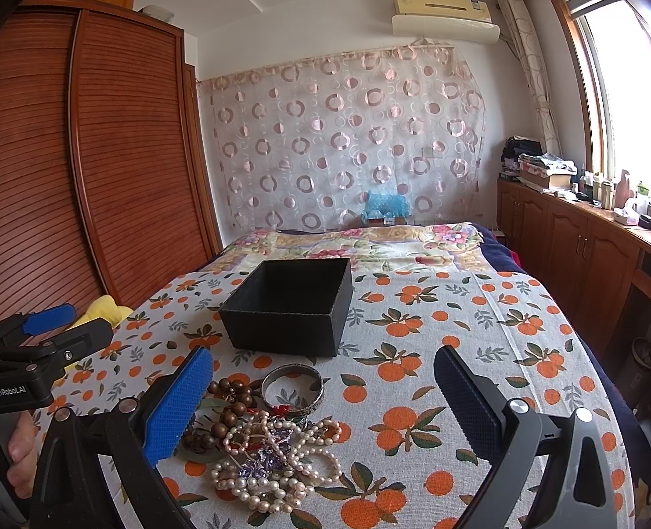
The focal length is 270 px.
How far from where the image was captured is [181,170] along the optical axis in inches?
47.06

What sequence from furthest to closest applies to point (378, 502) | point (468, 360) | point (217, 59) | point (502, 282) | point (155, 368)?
point (217, 59) > point (502, 282) > point (155, 368) > point (468, 360) > point (378, 502)

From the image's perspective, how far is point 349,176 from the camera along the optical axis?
6.872 ft

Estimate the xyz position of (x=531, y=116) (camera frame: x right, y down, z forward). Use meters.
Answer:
(1.736, -1.271, 1.517)

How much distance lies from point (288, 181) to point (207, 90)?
3.915 feet

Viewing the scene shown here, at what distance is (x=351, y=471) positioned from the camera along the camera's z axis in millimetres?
154

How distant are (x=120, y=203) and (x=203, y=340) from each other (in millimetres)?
884

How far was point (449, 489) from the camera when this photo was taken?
12.3cm

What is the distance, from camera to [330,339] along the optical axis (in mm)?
258

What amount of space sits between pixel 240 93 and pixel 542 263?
2608 millimetres

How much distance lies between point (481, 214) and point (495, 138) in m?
0.668

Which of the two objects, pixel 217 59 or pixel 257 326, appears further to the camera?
pixel 217 59

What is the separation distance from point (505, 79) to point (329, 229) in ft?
6.842

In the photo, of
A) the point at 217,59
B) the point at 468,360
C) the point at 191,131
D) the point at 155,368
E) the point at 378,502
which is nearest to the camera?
the point at 378,502

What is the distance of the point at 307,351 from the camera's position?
0.896ft

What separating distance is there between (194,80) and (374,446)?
8.793 ft

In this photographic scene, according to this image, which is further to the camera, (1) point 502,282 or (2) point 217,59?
(2) point 217,59

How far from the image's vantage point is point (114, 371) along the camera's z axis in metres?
0.265

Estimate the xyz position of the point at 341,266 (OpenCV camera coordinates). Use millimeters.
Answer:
(21, 2, 354)

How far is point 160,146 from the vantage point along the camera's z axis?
102.4 centimetres

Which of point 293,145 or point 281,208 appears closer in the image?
point 293,145

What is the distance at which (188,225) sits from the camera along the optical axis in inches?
50.04

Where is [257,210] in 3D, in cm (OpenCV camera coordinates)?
(-60.0, -47.5, 231.2)
